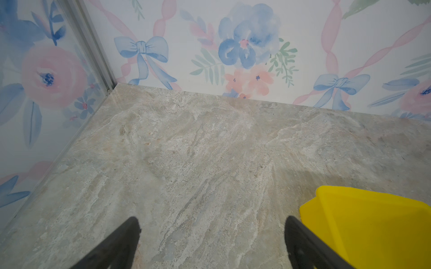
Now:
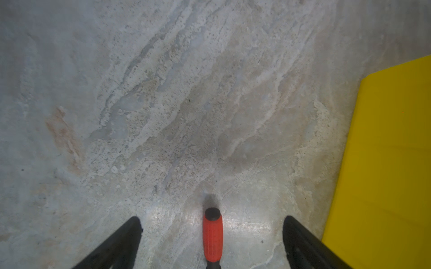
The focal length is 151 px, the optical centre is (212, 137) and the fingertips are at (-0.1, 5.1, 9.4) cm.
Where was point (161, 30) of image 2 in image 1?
[195, 194]
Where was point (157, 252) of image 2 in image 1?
out of view
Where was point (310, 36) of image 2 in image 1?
[264, 190]
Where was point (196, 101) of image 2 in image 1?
[213, 230]
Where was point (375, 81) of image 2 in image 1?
[305, 209]
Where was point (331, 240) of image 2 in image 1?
out of view
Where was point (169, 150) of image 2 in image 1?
[198, 266]
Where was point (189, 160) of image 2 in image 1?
out of view
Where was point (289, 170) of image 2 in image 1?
out of view
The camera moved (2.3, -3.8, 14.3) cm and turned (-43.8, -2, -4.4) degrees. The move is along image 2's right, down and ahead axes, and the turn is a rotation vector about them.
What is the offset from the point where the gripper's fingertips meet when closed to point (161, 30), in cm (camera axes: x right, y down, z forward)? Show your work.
Same point in image 1: (195, 194)
Lens distortion: small, but non-square pixels can throw off triangulation
Depth ~ 13.3 cm
Right of the camera ~ -4.5 cm
Down from the camera ~ -8.8 cm
Offset = (right, down, depth) - fingertips = (-4.5, -8.8, 13.3) - (-0.1, 5.1, 9.4) = (-4.4, -13.9, 3.9) cm
Would the fingertips close on that exact spot? no
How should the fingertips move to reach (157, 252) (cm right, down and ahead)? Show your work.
Same point in image 1: out of view, so can't triangulate
Depth ~ 14.8 cm
Right of the camera ~ -5.4 cm
Down from the camera ~ 10.6 cm
Offset = (right, down, depth) - fingertips = (-5.4, 10.6, 14.8) - (-0.1, 5.1, 9.4) = (-5.3, 5.5, 5.4) cm
Would the fingertips close on that exact spot? no
